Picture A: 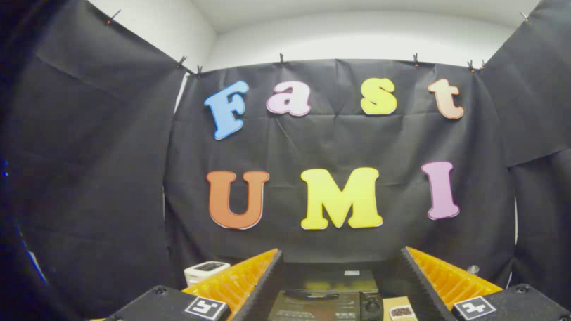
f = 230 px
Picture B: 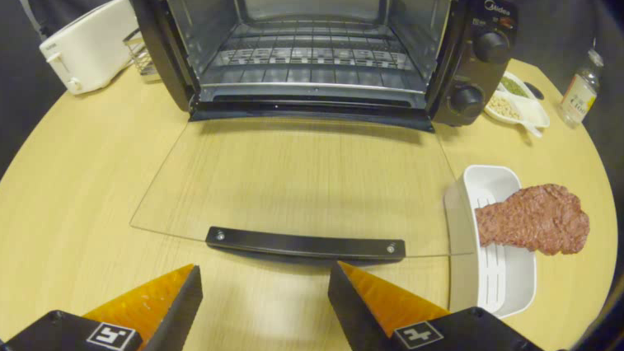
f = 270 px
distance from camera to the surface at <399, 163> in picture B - 27.7 cm
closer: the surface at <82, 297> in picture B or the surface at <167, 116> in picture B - the surface at <82, 297> in picture B
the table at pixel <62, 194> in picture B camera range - 23.5 cm
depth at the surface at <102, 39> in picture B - 31.1 cm
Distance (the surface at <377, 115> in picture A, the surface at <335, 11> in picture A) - 159.7 cm
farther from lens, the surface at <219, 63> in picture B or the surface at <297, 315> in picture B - the surface at <219, 63> in picture B
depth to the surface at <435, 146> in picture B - 29.3 cm
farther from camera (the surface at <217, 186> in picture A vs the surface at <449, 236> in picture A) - the surface at <217, 186> in picture A
